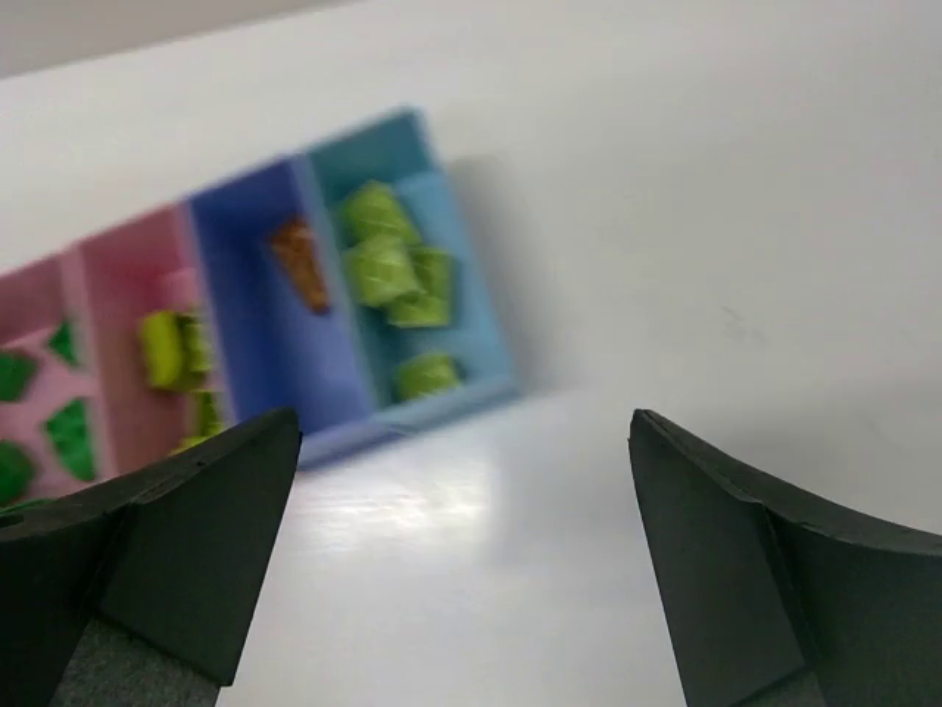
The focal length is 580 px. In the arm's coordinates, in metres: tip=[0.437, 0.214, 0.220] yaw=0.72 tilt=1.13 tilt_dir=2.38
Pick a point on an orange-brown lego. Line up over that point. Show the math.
Orange-brown lego: at (302, 264)
Where the gripper would land: (541, 466)
Gap right in the picture ~ -0.148 m
Gap up in the picture ~ 0.127 m
Picture right, in the arm's axes = (cos(yaw), sin(yaw)) = (cos(0.72), sin(0.72)) = (0.752, 0.659)
Picture up, in the arm's axes = (-sin(yaw), cos(yaw)) = (-0.659, 0.752)
Move = gap right * picture right + gap up * picture up = -0.148 * (0.752, 0.659) + 0.127 * (-0.659, 0.752) = (-0.195, -0.002) m
Goal = tip + move = (0.437, 0.214) + (-0.195, -0.002) = (0.242, 0.212) m
Length of the move = sqrt((-0.195)**2 + (-0.002)**2) = 0.195 m
Already lined up (within 0.02 m)? 0.195 >= 0.02, so no
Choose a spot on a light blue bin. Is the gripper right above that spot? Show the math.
Light blue bin: at (468, 265)
Where the gripper would land: (541, 466)
Gap right in the picture ~ -0.043 m
Gap up in the picture ~ 0.127 m
Picture right, in the arm's axes = (cos(yaw), sin(yaw)) = (cos(0.72), sin(0.72)) = (0.752, 0.659)
Picture up, in the arm's axes = (-sin(yaw), cos(yaw)) = (-0.659, 0.752)
Move = gap right * picture right + gap up * picture up = -0.043 * (0.752, 0.659) + 0.127 * (-0.659, 0.752) = (-0.116, 0.067) m
Goal = tip + move = (0.437, 0.214) + (-0.116, 0.067) = (0.321, 0.281) m
Length of the move = sqrt((-0.116)**2 + 0.067**2) = 0.134 m
Lined up (within 0.02 m)? 0.134 >= 0.02, so no
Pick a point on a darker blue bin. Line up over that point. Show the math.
Darker blue bin: at (243, 282)
Where the gripper would land: (541, 466)
Gap right in the picture ~ -0.174 m
Gap up in the picture ~ 0.109 m
Picture right, in the arm's axes = (cos(yaw), sin(yaw)) = (cos(0.72), sin(0.72)) = (0.752, 0.659)
Picture up, in the arm's axes = (-sin(yaw), cos(yaw)) = (-0.659, 0.752)
Move = gap right * picture right + gap up * picture up = -0.174 * (0.752, 0.659) + 0.109 * (-0.659, 0.752) = (-0.203, -0.033) m
Goal = tip + move = (0.437, 0.214) + (-0.203, -0.033) = (0.234, 0.181) m
Length of the move = sqrt((-0.203)**2 + (-0.033)**2) = 0.206 m
Already lined up (within 0.02 m)? 0.206 >= 0.02, so no
